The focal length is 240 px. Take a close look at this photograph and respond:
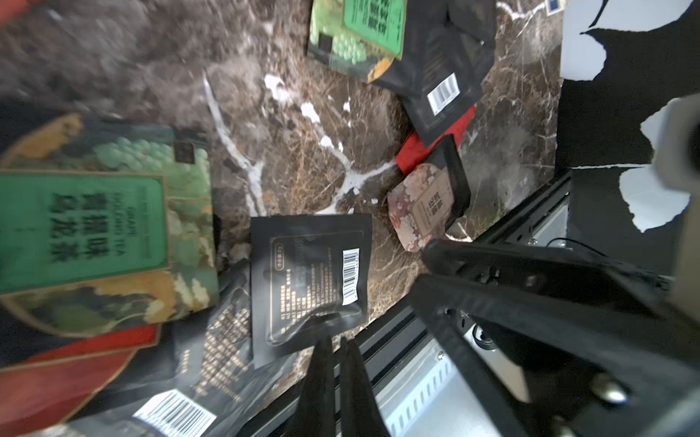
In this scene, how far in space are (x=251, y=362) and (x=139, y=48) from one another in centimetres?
15.6

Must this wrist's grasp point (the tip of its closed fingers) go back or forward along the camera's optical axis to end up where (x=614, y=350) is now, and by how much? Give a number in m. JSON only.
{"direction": "back", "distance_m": 0.038}

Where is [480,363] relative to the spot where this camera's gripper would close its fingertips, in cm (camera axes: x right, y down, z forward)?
(5.0, 0.1, -0.6)

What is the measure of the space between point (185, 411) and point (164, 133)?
0.129 m

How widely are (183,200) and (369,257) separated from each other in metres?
0.129

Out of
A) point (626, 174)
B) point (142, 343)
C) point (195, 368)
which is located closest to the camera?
point (142, 343)

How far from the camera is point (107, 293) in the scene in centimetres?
9.1

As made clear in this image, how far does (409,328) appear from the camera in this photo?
0.235 metres

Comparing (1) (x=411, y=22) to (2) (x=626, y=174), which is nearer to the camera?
(1) (x=411, y=22)

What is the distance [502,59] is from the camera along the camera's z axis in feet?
0.880

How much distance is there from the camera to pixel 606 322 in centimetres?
6.2

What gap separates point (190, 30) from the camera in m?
0.108

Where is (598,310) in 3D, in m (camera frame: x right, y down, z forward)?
(0.068, 0.025, 0.066)

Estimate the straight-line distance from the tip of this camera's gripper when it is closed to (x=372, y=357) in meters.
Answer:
0.135

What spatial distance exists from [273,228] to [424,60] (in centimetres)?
15.7

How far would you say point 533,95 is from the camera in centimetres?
32.8

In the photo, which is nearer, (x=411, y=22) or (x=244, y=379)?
(x=244, y=379)

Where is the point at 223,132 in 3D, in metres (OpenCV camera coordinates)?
(-0.060, -0.037, 0.122)

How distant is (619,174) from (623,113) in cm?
9.6

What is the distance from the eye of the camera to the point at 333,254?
6.70 inches

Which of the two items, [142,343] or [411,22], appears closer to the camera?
[142,343]

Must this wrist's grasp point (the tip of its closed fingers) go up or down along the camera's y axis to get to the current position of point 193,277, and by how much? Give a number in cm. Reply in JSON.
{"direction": "up", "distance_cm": 2.3}

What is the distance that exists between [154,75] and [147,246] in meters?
0.067

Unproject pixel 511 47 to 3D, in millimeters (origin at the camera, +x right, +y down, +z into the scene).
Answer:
(190, -175, 277)

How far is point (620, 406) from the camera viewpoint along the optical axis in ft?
0.196

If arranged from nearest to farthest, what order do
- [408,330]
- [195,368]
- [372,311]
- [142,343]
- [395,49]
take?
1. [142,343]
2. [195,368]
3. [395,49]
4. [372,311]
5. [408,330]

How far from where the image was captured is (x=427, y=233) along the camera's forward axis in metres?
0.215
